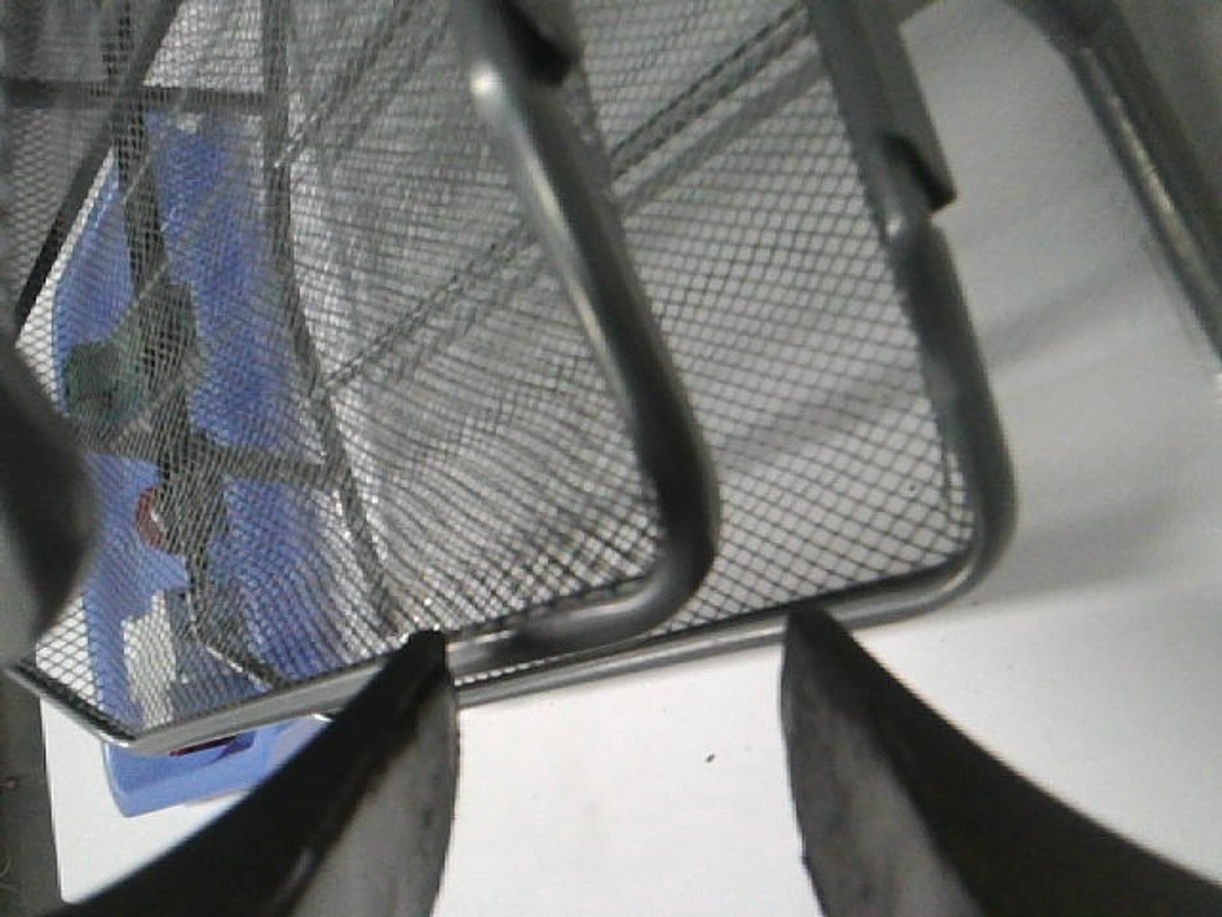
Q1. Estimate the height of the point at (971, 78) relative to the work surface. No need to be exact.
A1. 0 cm

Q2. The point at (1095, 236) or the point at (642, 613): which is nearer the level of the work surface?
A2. The point at (1095, 236)

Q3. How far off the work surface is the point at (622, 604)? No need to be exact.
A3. 11 cm

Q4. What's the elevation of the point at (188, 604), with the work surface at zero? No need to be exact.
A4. 8 cm

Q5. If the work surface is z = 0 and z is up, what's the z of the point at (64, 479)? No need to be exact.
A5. 16 cm

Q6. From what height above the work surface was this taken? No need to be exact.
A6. 18 cm

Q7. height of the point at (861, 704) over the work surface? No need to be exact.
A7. 10 cm

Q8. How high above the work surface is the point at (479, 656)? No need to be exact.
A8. 11 cm

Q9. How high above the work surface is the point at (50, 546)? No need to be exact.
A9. 16 cm

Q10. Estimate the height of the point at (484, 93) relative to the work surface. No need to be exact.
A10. 14 cm

